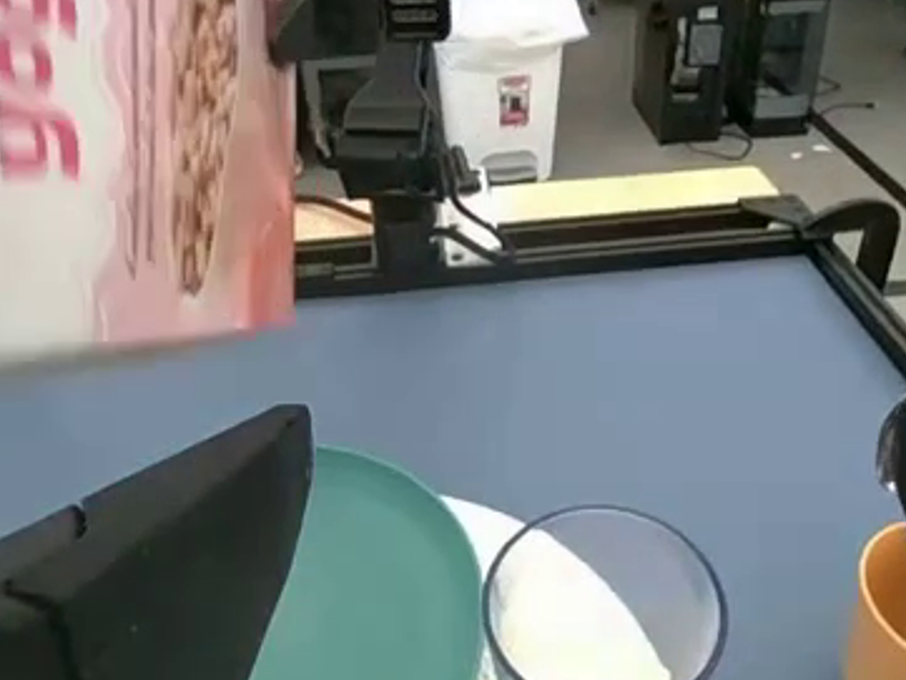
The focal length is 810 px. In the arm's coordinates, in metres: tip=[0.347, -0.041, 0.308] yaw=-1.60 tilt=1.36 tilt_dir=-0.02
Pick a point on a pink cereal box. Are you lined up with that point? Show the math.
Pink cereal box: at (6, 99)
Going straight down, the gripper lands: below the image
Error right in the image ≈ -0.107 m
Error up in the image ≈ 0.065 m
Image right, in the arm's axes = (cos(yaw), sin(yaw)) = (cos(-1.60), sin(-1.60)) = (-0.029, -1.000)
Image up, in the arm's axes = (-sin(yaw), cos(yaw)) = (1.000, -0.029)
Move = error right × image right + error up × image up = -0.107 × (-0.029, -1.000) + 0.065 × (1.000, -0.029) = (0.068, 0.105) m
Target = tip + move = (0.347, -0.041) + (0.068, 0.105) = (0.415, 0.064) m
Distance to move = √(0.068² + 0.105²) = 0.125 m
Lined up (within 0.02 m)? 0.125 ≥ 0.02, so no
